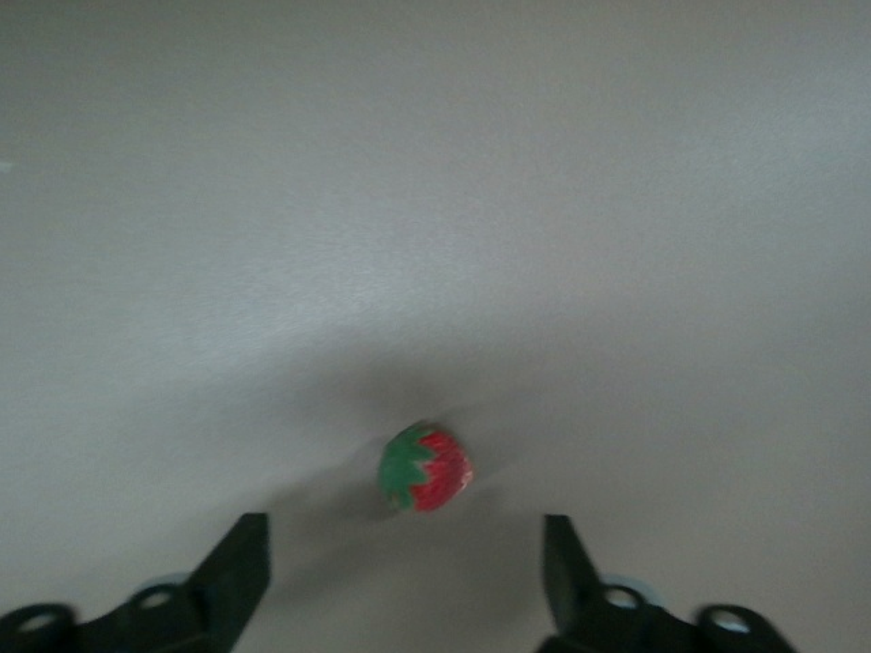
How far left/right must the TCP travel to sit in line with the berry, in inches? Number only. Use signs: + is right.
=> 0.2
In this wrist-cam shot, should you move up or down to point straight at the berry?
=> up
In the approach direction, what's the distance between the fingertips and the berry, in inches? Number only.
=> 1.0
